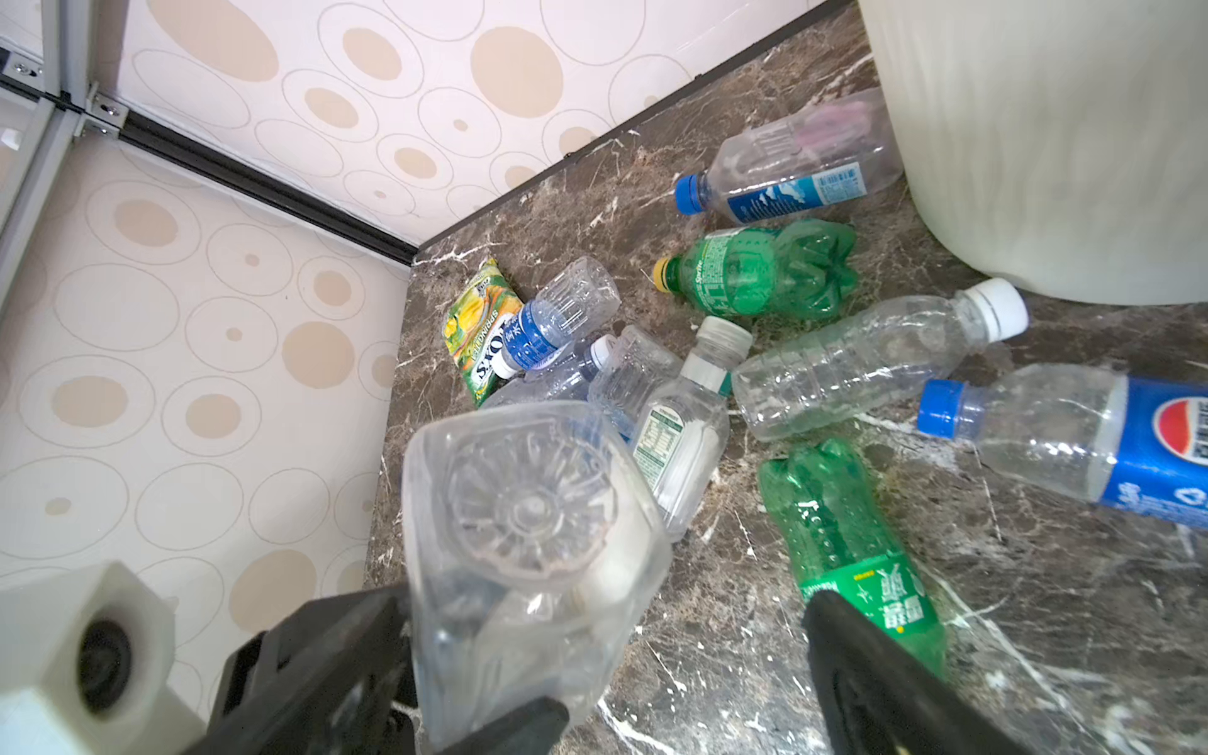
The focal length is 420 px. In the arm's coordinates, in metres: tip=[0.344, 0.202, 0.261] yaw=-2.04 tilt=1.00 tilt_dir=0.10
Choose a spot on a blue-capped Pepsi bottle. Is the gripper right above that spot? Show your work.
Blue-capped Pepsi bottle: at (1096, 433)
Where the gripper would land: (818, 558)
Error right in the picture ≈ 0.118 m
Error up in the picture ≈ 0.051 m
Picture right, in the arm's axes = (cos(yaw), sin(yaw)) = (cos(-2.04), sin(-2.04)) = (-0.452, -0.892)
Picture up, in the arm's axes = (-sin(yaw), cos(yaw)) = (0.892, -0.452)
Move = error right × picture right + error up × picture up = 0.118 × (-0.452, -0.892) + 0.051 × (0.892, -0.452) = (-0.008, -0.128) m
Goal = tip + move = (0.344, 0.202) + (-0.008, -0.128) = (0.336, 0.074) m
Distance to move = √((-0.008)² + (-0.128)²) = 0.128 m
Lined up (within 0.02 m)? 0.128 ≥ 0.02, so no
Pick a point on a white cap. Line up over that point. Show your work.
White cap: at (996, 297)
Where the gripper would land: (818, 558)
Error right in the picture ≈ 0.103 m
Error up in the picture ≈ 0.126 m
Picture right, in the arm's axes = (cos(yaw), sin(yaw)) = (cos(-2.04), sin(-2.04)) = (-0.452, -0.892)
Picture up, in the arm's axes = (-sin(yaw), cos(yaw)) = (0.892, -0.452)
Move = error right × picture right + error up × picture up = 0.103 × (-0.452, -0.892) + 0.126 × (0.892, -0.452) = (0.066, -0.149) m
Goal = tip + move = (0.344, 0.202) + (0.066, -0.149) = (0.410, 0.053) m
Distance to move = √(0.066² + (-0.149)²) = 0.163 m
Lined up to begin with (within 0.02 m)? 0.163 ≥ 0.02, so no
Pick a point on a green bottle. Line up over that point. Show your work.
Green bottle: at (845, 548)
Where the gripper would land: (818, 558)
Error right in the picture ≈ 0.013 m
Error up in the picture ≈ 0.005 m
Picture right, in the arm's axes = (cos(yaw), sin(yaw)) = (cos(-2.04), sin(-2.04)) = (-0.452, -0.892)
Picture up, in the arm's axes = (-sin(yaw), cos(yaw)) = (0.892, -0.452)
Move = error right × picture right + error up × picture up = 0.013 × (-0.452, -0.892) + 0.005 × (0.892, -0.452) = (-0.001, -0.014) m
Goal = tip + move = (0.344, 0.202) + (-0.001, -0.014) = (0.343, 0.188) m
Distance to move = √((-0.001)² + (-0.014)²) = 0.014 m
Lined up to begin with (within 0.02 m)? 0.014 < 0.02, so yes
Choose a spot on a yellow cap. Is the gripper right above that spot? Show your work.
Yellow cap: at (660, 265)
Where the gripper would land: (818, 558)
Error right in the picture ≈ -0.103 m
Error up in the picture ≈ 0.223 m
Picture right, in the arm's axes = (cos(yaw), sin(yaw)) = (cos(-2.04), sin(-2.04)) = (-0.452, -0.892)
Picture up, in the arm's axes = (-sin(yaw), cos(yaw)) = (0.892, -0.452)
Move = error right × picture right + error up × picture up = -0.103 × (-0.452, -0.892) + 0.223 × (0.892, -0.452) = (0.245, -0.009) m
Goal = tip + move = (0.344, 0.202) + (0.245, -0.009) = (0.589, 0.193) m
Distance to move = √(0.245² + (-0.009)²) = 0.245 m
Lined up (within 0.02 m)? 0.245 ≥ 0.02, so no
